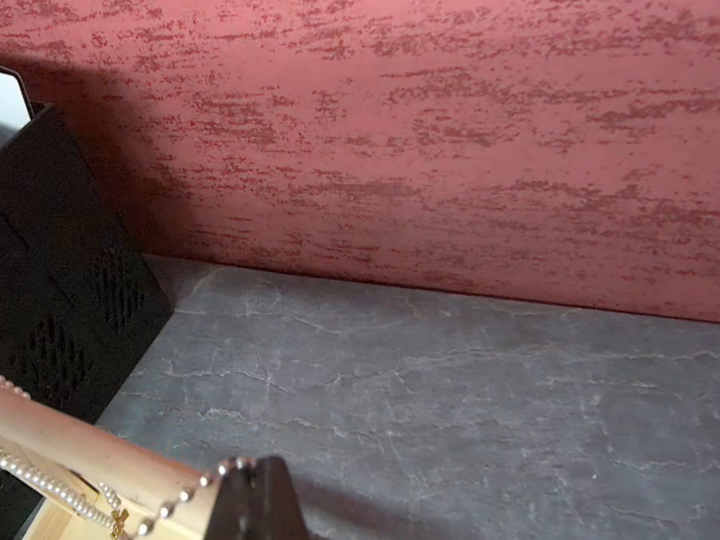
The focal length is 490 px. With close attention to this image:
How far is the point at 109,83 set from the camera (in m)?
0.42

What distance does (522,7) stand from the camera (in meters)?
0.32

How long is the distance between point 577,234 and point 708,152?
0.10 m

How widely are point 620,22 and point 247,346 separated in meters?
0.40

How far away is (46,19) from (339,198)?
12.46 inches

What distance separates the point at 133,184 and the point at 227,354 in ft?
0.71

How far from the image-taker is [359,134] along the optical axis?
0.42 metres

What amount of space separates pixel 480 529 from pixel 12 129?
472 millimetres

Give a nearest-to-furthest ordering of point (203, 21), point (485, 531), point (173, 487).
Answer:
point (173, 487) < point (203, 21) < point (485, 531)

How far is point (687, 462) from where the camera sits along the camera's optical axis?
43.2 centimetres

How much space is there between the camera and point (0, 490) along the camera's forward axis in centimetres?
38.7

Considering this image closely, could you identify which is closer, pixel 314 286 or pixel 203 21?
pixel 203 21

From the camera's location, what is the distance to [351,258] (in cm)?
54.6

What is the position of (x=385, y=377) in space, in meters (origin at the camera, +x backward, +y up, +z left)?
(-0.485, -0.091, -0.018)

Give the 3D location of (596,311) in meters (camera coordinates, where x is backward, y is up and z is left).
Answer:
(-0.510, -0.030, -0.207)

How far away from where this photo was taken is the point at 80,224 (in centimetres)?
39.0

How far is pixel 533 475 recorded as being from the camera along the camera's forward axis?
0.43 metres

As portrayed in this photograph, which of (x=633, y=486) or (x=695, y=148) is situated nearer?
(x=695, y=148)

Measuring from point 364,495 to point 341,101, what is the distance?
29.8 centimetres

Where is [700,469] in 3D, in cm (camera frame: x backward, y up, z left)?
(-42.9, -12.9, -23.4)

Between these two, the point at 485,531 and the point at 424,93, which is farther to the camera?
the point at 485,531

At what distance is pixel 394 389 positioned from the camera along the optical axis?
47.9 centimetres

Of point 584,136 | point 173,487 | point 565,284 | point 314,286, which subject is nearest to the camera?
point 173,487
